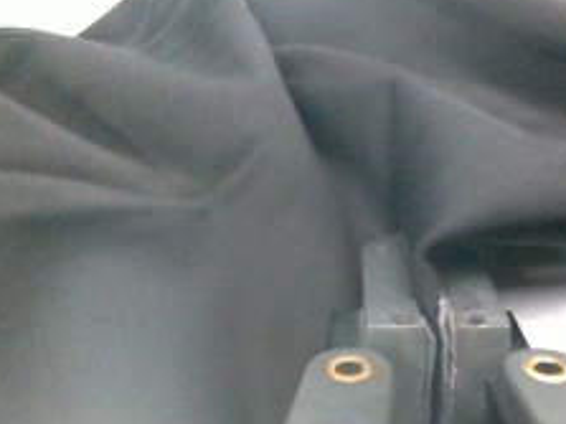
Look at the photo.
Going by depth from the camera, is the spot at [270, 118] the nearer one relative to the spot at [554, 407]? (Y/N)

N.

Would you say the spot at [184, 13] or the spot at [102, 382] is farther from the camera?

The spot at [184, 13].

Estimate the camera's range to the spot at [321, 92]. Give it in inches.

About 6.7 inches.

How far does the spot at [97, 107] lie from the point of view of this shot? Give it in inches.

About 6.9 inches.

